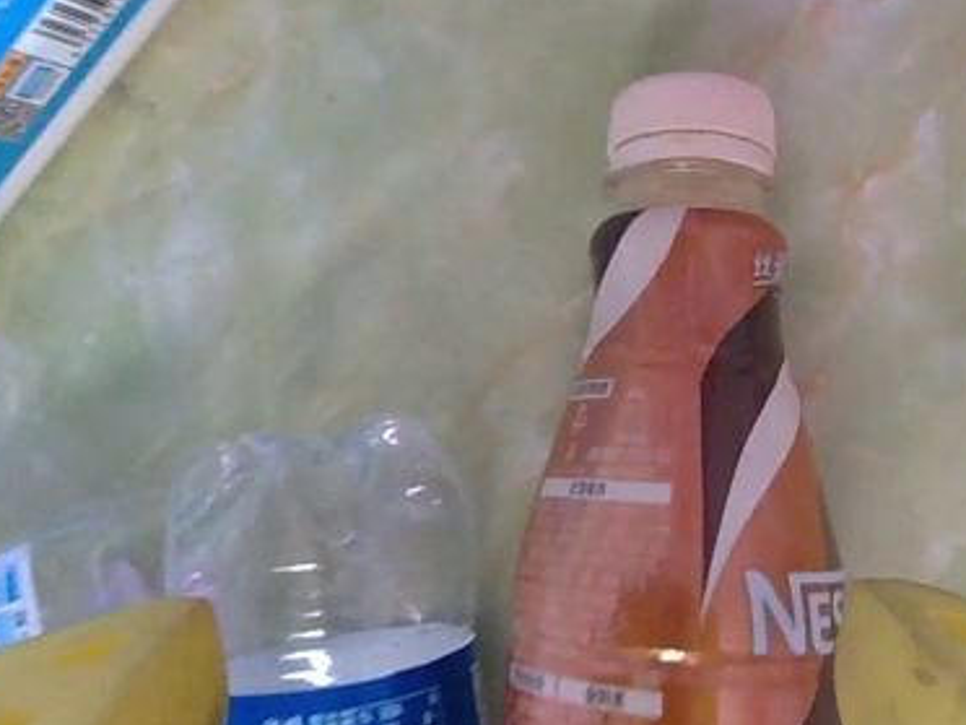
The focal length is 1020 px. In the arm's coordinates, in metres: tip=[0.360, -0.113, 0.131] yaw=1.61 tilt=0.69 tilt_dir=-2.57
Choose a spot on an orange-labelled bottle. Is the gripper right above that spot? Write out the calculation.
Orange-labelled bottle: at (686, 474)
Spot straight below the gripper: (705, 534)
Offset right in the image: about -0.003 m
Offset up in the image: about 0.009 m
Image right, in the arm's axes = (cos(yaw), sin(yaw)) = (cos(1.61), sin(1.61)) = (-0.039, 0.999)
Image up, in the arm's axes = (-sin(yaw), cos(yaw)) = (-0.999, -0.039)
Move = offset right * image right + offset up * image up = -0.003 * (-0.039, 0.999) + 0.009 * (-0.999, -0.039) = (-0.009, -0.003) m
Goal = tip + move = (0.360, -0.113) + (-0.009, -0.003) = (0.351, -0.116) m
Length of the move = sqrt((-0.009)^2 + (-0.003)^2) = 0.009 m
Lined up (within 0.02 m)? 0.009 < 0.02, so yes
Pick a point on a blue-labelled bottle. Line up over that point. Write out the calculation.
Blue-labelled bottle: at (336, 708)
Spot straight below the gripper: (705, 534)
Offset right in the image: about -0.065 m
Offset up in the image: about -0.031 m
Image right, in the arm's axes = (cos(yaw), sin(yaw)) = (cos(1.61), sin(1.61)) = (-0.039, 0.999)
Image up, in the arm's axes = (-sin(yaw), cos(yaw)) = (-0.999, -0.039)
Move = offset right * image right + offset up * image up = -0.065 * (-0.039, 0.999) + (-0.031) * (-0.999, -0.039) = (0.034, -0.064) m
Goal = tip + move = (0.360, -0.113) + (0.034, -0.064) = (0.394, -0.177) m
Length of the move = sqrt(0.034^2 + (-0.064)^2) = 0.072 m
Lined up to begin with (within 0.02 m)? 0.072 >= 0.02, so no
